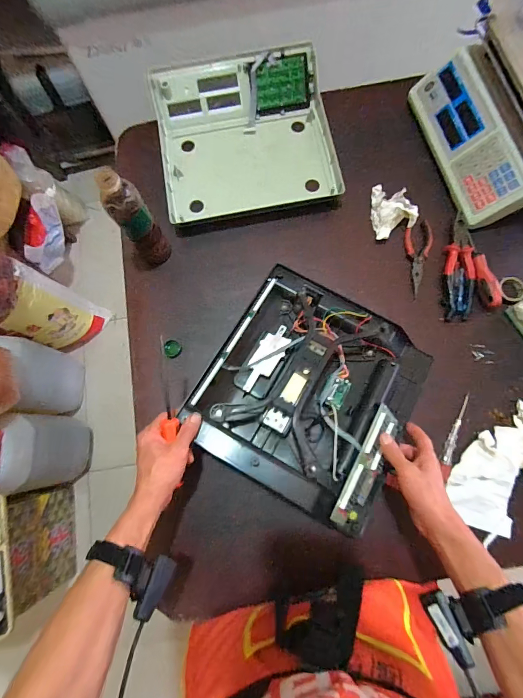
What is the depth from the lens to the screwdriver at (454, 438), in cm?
58.4
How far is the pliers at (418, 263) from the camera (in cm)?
65.6
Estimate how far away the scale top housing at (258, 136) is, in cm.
70.7
